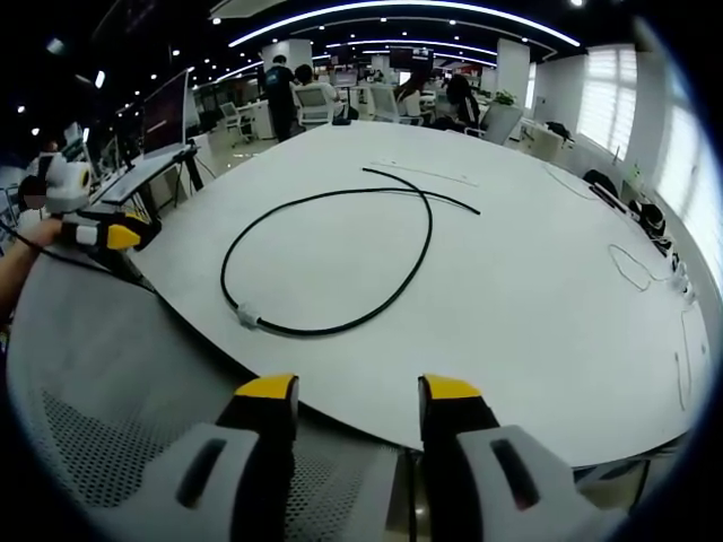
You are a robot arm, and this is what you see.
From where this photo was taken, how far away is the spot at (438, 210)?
43.7 cm, roughly.
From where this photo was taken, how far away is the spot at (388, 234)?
38.7 cm, roughly.
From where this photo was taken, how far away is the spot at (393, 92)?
189.0 cm, roughly.
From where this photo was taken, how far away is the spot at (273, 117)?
290.8 cm, roughly.
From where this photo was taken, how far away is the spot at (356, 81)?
270.4 cm, roughly.
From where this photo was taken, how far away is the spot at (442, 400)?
8.5 cm, roughly.
